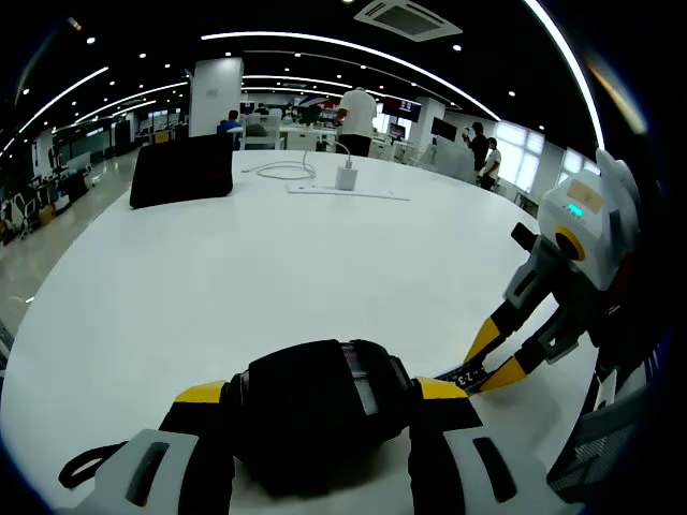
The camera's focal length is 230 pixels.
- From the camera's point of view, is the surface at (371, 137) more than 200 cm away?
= yep
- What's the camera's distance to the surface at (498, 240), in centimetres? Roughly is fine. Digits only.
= 45
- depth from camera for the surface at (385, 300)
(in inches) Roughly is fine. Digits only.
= 9
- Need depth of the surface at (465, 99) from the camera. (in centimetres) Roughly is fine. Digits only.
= 370
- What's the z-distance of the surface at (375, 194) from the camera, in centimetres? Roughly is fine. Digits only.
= 51
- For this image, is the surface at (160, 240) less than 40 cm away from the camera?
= yep
